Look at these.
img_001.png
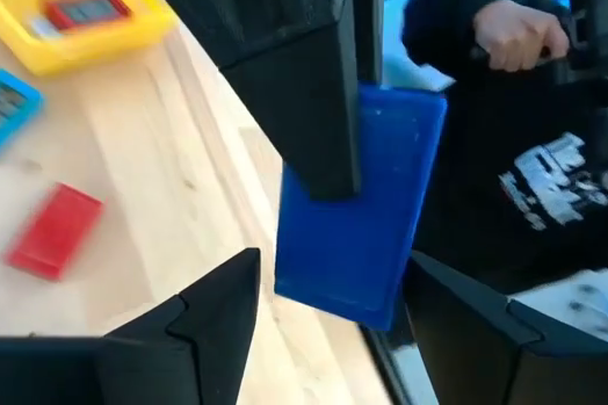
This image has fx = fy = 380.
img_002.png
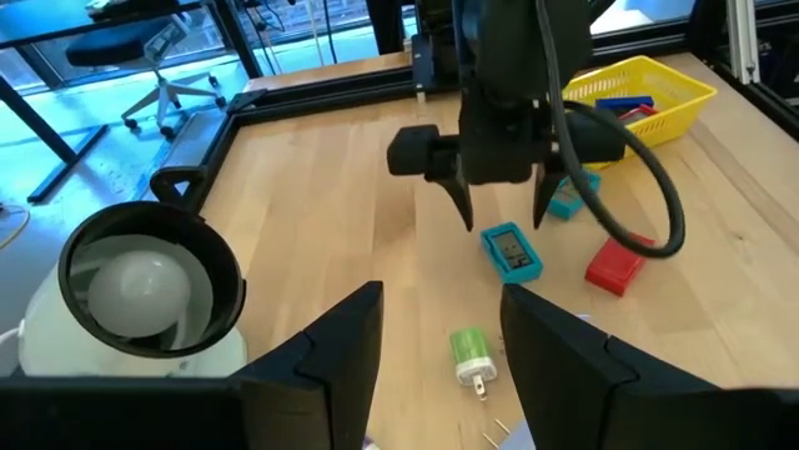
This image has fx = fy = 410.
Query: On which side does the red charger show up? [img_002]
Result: right
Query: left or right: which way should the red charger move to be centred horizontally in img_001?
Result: right
